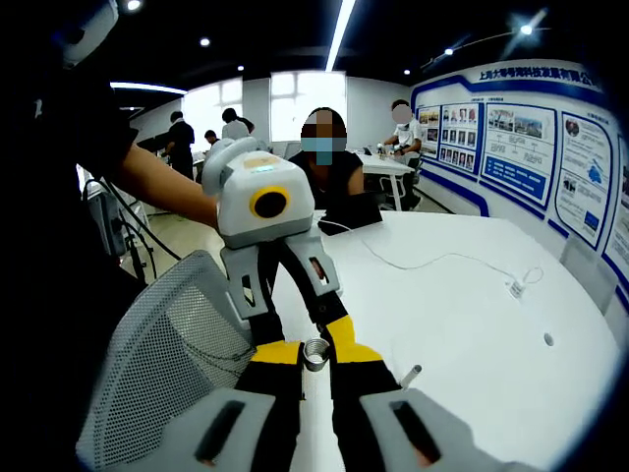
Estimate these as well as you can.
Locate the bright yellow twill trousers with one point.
not visible

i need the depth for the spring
0.12 m

